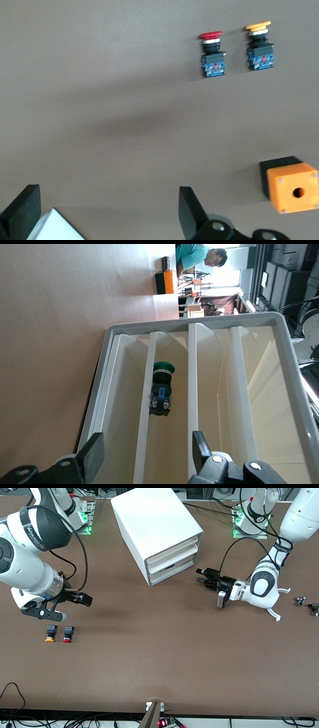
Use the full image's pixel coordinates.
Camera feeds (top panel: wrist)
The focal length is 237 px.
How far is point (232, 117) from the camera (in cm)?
46.7
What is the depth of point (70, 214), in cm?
53.3
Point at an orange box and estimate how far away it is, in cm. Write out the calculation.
Position in the image: (291, 186)
Endpoints: (291, 165), (297, 211)
Span in pixels = sqrt((297 - 291)^2 + (211 - 165)^2) = 46 px
Actual span ≈ 8.5 cm
Distance from the camera = focal length * actual span / span in pixels = 237 * 8.5 / 46 = 43.8 cm
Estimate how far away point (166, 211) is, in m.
0.52
